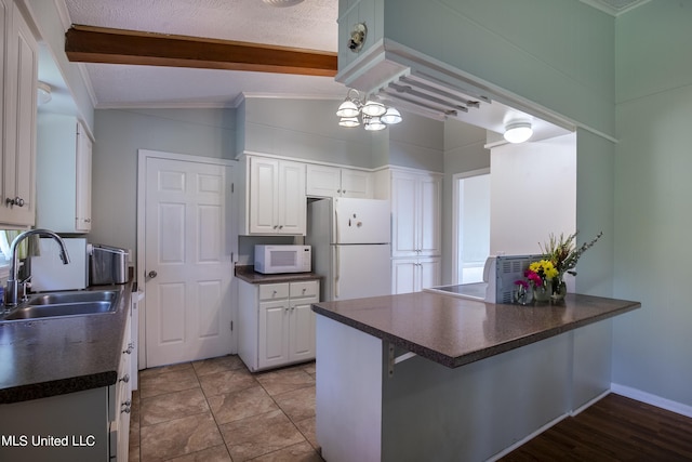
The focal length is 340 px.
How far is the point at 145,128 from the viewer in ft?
10.5

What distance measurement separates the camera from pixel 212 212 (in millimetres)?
3488

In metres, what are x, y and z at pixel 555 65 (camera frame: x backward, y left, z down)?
(-2.16, -1.33, -1.05)

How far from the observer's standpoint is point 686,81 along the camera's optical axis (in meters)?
2.43

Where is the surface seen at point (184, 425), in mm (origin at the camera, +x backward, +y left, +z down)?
(-2291, 1088, 1310)

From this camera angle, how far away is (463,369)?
5.78 feet

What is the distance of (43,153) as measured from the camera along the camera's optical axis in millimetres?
2174

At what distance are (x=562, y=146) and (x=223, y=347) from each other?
354 centimetres

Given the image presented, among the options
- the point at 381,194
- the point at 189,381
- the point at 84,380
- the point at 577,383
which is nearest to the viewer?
the point at 84,380

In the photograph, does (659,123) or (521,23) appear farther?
(659,123)

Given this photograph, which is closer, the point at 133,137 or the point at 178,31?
the point at 178,31

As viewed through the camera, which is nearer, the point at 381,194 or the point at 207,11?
the point at 207,11

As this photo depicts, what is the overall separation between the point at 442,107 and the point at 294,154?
2.08 meters

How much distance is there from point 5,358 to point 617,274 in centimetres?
368

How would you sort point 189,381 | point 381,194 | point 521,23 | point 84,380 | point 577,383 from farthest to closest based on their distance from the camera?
point 381,194 > point 189,381 > point 577,383 > point 521,23 > point 84,380

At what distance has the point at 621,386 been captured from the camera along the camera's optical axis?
272 cm

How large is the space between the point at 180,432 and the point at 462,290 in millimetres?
2096

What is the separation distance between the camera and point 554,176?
2.46m

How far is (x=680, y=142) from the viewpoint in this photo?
2.46m

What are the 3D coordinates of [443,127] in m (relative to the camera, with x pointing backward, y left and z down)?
(-4.47, -1.28, -1.36)

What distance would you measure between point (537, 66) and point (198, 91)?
108 inches

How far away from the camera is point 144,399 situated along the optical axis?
261cm

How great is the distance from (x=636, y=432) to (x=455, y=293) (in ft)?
4.95
